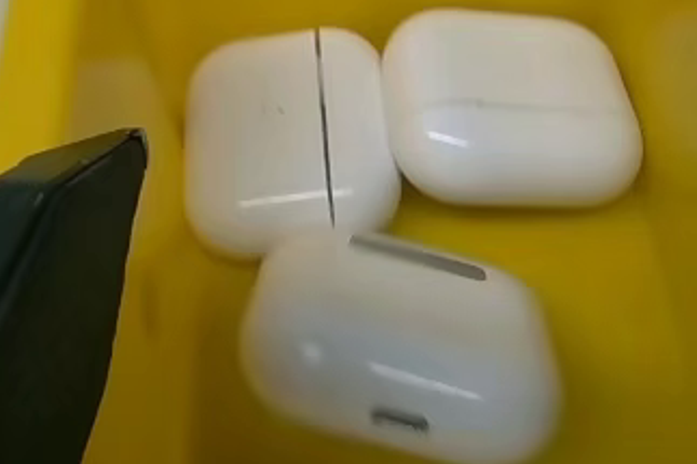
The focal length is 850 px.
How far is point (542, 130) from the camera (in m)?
0.153
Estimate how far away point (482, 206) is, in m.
0.160
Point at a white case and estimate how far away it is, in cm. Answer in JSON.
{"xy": [402, 348], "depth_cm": 13.5}
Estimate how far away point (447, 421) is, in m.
0.132
